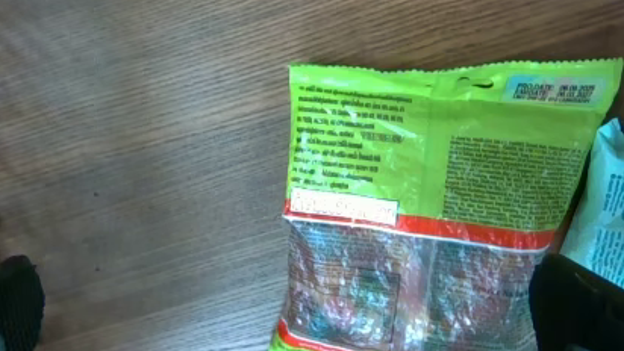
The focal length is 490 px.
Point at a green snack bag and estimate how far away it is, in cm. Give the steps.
Position in the image: (436, 153)
Endpoints: (287, 202), (559, 223)
Size in pixels = sqrt((559 - 287)^2 + (223 - 202)^2) = 273 px
Actual size ≈ 12.2 cm
Depth = focal length * actual size / size in pixels = 490 * 12.2 / 273 = 21.9 cm
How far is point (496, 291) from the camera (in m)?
0.221
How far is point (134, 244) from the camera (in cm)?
27.8
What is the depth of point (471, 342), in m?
0.228
